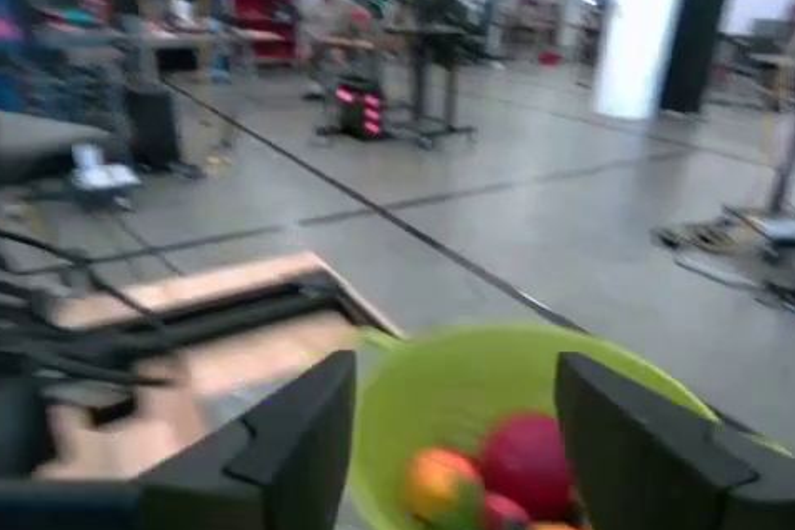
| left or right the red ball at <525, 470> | right |
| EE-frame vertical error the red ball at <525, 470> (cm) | 10.3 down |
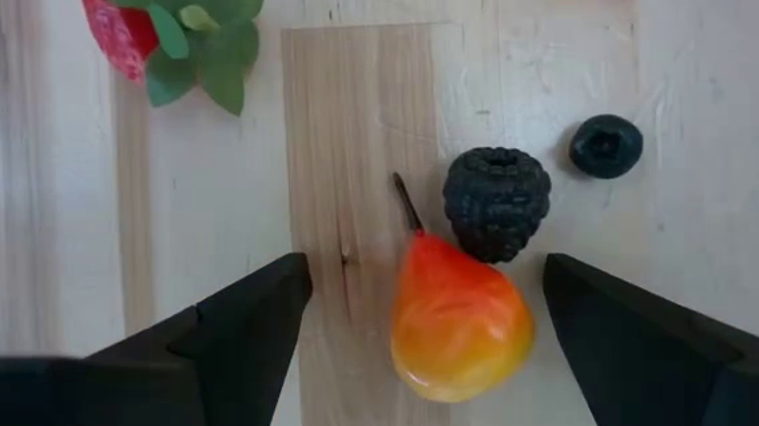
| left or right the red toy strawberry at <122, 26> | left |
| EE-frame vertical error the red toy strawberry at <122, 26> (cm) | 5.7 up |
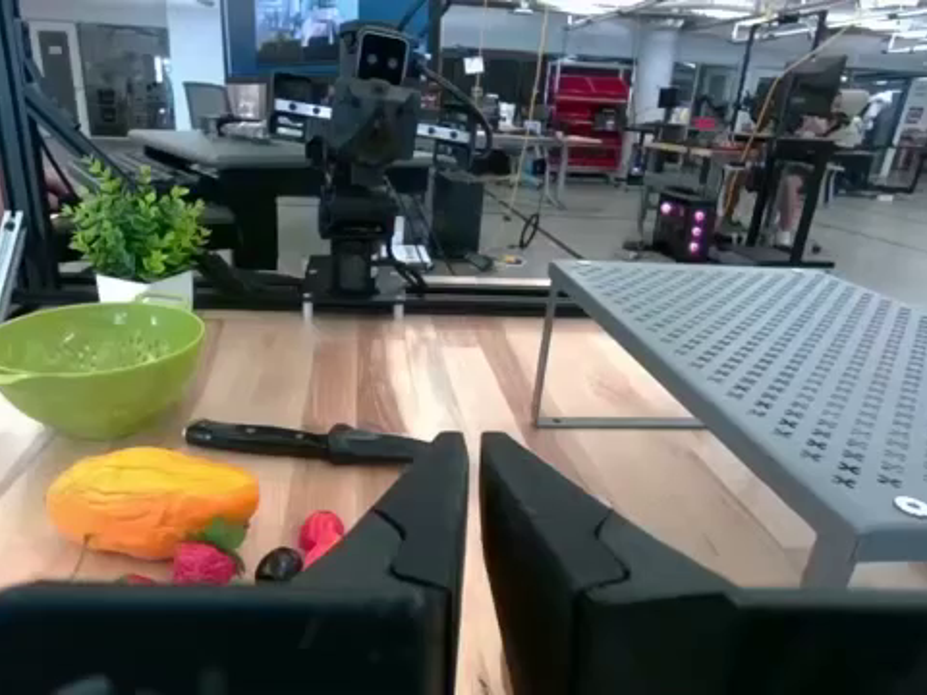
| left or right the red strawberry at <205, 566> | left |
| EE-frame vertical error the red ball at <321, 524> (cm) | 15.5 down |
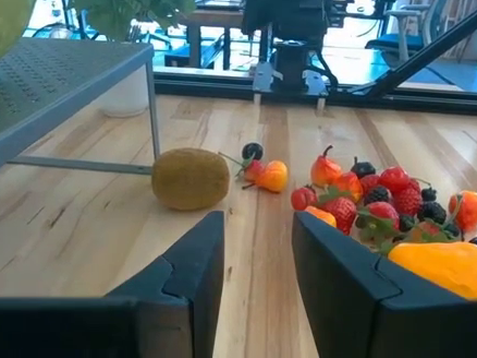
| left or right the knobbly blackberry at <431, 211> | right |
